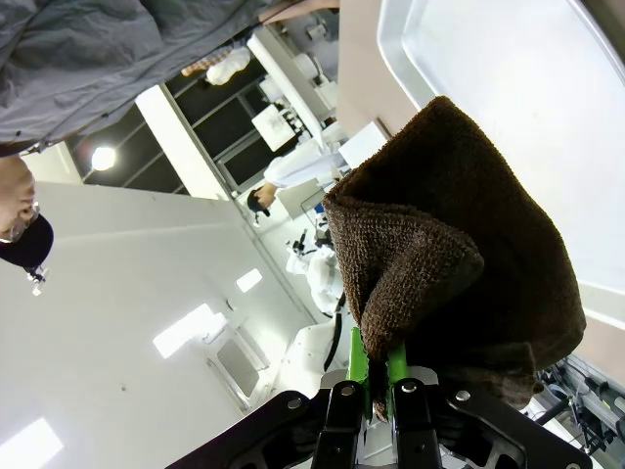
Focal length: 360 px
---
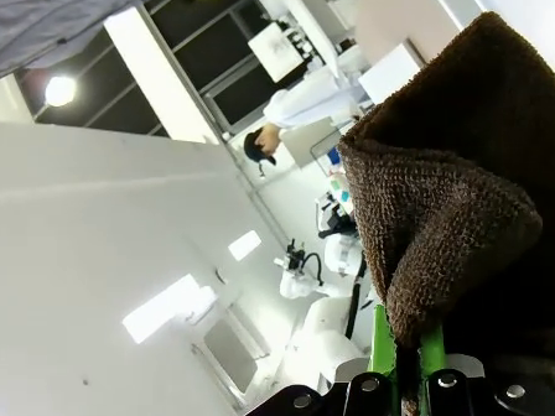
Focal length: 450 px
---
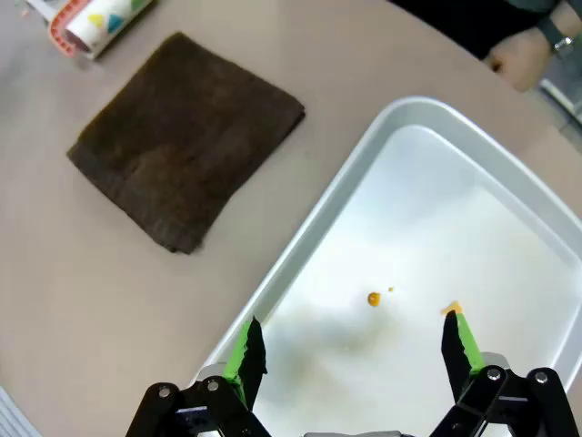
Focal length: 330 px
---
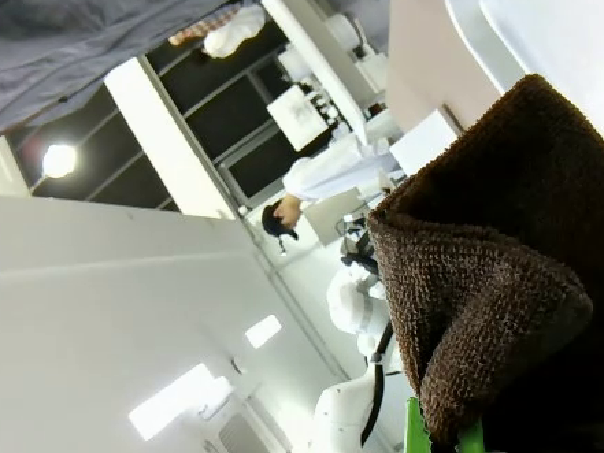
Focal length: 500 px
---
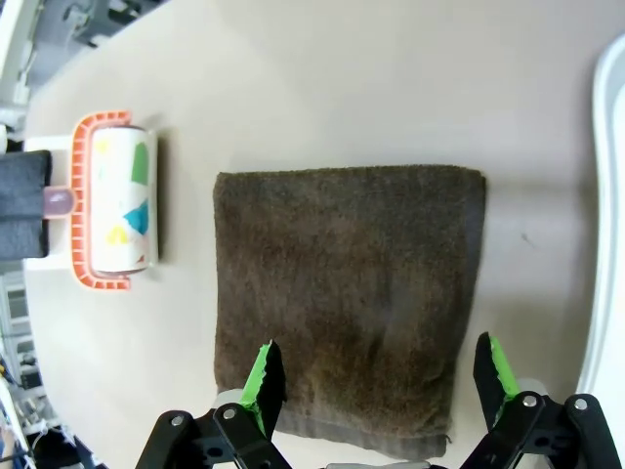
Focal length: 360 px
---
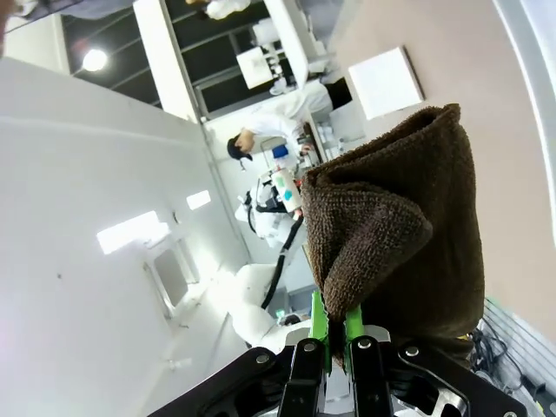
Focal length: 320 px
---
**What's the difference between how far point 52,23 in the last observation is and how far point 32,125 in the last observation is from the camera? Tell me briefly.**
by 207.2 centimetres

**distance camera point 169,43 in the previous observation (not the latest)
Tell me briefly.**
Roughly 25.4 centimetres from the viewpoint.

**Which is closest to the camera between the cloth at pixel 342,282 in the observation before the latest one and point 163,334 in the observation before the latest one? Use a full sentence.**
The closer one is the cloth at pixel 342,282 in the observation before the latest one.

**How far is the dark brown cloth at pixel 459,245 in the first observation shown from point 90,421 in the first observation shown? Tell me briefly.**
They're about 202.3 centimetres apart.

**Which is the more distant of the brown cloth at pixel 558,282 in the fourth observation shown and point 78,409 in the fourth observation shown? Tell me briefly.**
Point 78,409 in the fourth observation shown is farther.

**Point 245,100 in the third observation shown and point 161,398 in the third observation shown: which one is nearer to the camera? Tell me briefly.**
It's point 161,398 in the third observation shown.

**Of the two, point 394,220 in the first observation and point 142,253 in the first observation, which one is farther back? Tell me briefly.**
That would be point 142,253 in the first observation.

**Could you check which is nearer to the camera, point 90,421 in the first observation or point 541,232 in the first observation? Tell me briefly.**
point 541,232 in the first observation

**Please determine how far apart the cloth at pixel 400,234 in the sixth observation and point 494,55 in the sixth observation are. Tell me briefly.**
Estimated: 31.0 centimetres.

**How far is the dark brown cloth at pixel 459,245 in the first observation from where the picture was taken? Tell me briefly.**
10.6 centimetres, roughly.

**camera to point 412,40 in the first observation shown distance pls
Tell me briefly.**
It's roughly 34.6 centimetres from the lens.

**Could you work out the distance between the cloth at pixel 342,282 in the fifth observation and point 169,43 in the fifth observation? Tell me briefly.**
Best guess: 24.4 centimetres.

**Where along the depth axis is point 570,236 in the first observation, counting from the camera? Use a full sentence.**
The camera is 28.2 centimetres from point 570,236 in the first observation.

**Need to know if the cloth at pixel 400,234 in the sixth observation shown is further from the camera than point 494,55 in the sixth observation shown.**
No.

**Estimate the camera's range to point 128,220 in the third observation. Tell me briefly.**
I'd estimate 25.4 centimetres.

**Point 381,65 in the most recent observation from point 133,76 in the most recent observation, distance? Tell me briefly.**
Around 589.6 centimetres.

